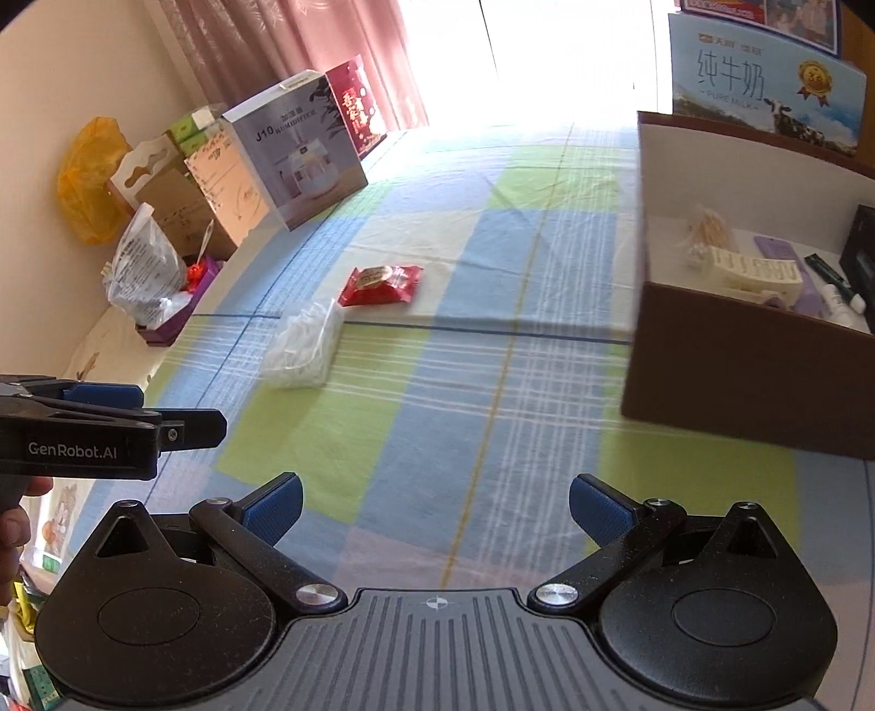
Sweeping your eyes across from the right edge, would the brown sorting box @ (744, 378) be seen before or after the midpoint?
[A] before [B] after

[A] before

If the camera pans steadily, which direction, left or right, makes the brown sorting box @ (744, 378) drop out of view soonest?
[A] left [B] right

[A] left

